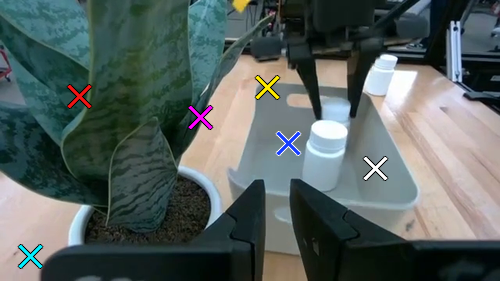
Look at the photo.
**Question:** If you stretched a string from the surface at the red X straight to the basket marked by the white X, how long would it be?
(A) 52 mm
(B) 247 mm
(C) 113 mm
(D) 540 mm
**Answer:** (B)

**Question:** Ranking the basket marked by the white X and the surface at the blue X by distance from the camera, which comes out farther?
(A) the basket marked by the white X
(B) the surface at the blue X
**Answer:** (B)

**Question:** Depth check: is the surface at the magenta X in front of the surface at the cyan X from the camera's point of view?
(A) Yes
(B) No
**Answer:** (A)

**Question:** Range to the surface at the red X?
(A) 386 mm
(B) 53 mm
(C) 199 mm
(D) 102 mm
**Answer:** (D)

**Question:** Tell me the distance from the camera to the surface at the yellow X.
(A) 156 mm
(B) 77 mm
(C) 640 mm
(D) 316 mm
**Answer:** (D)

